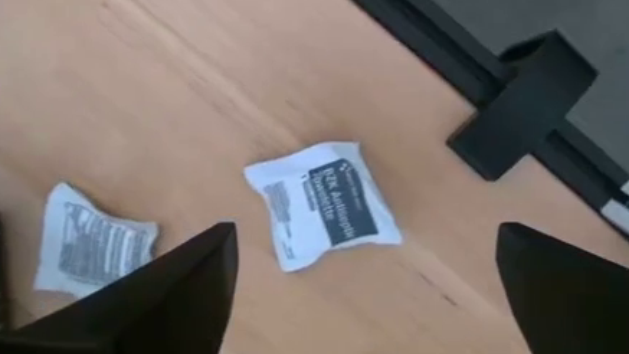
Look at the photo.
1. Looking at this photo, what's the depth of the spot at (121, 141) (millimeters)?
208 millimeters
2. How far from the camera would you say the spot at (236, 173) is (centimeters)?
20.6 centimeters
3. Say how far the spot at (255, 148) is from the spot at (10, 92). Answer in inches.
4.3 inches
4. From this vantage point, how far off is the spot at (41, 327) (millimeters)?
62 millimeters
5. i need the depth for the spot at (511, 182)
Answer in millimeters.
200 millimeters
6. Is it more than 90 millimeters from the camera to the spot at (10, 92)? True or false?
true
